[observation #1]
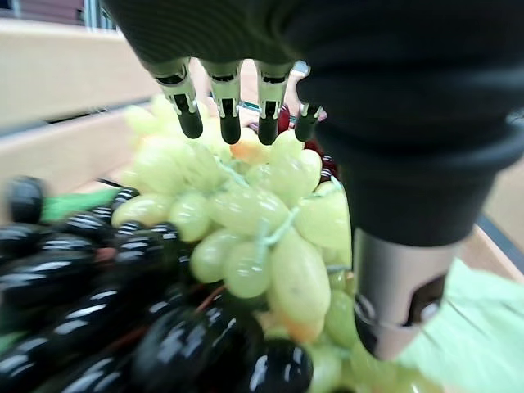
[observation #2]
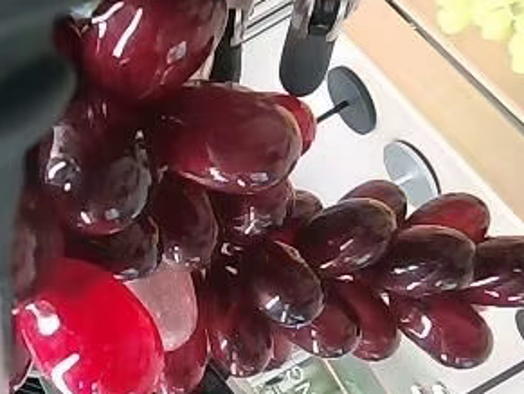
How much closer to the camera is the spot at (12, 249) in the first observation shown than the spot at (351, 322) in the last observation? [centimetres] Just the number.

4.7

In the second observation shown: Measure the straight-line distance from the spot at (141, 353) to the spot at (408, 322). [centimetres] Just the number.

8.4

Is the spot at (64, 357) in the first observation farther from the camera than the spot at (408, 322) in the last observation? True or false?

False

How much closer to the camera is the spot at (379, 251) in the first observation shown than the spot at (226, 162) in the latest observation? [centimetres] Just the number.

4.0

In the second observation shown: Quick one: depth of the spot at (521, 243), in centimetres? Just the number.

16.1

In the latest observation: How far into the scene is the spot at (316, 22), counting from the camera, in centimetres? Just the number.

16.5

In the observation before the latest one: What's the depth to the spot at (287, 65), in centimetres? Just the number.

11.1

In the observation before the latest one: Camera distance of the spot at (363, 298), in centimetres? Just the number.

8.0

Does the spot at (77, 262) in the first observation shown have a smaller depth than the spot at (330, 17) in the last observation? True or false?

True

